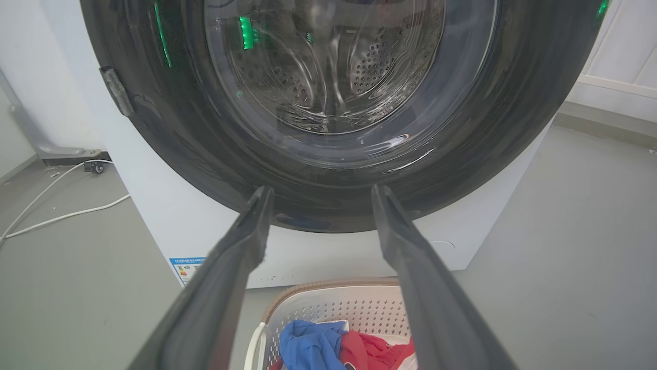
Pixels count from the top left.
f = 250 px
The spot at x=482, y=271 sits 23 in from the camera.
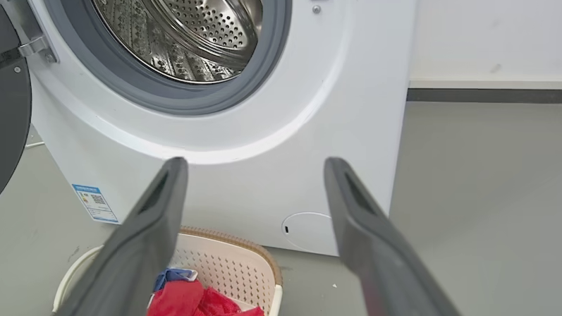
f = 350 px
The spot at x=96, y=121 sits 22 in from the camera.
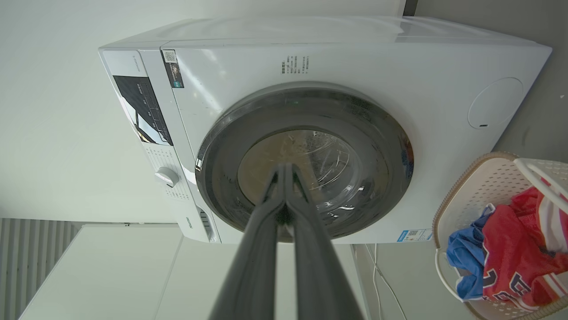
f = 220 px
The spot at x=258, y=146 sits 19 in from the camera.
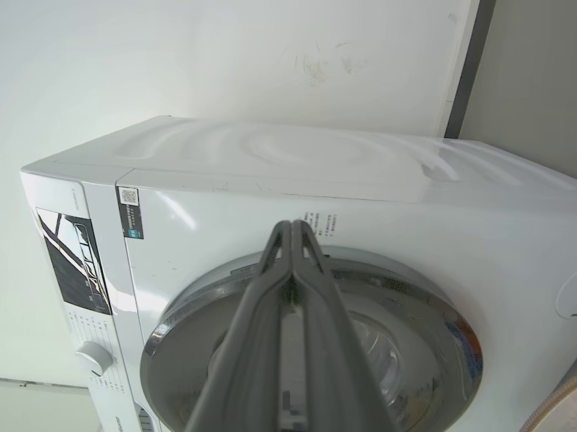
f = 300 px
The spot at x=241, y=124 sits 28 in from the camera.
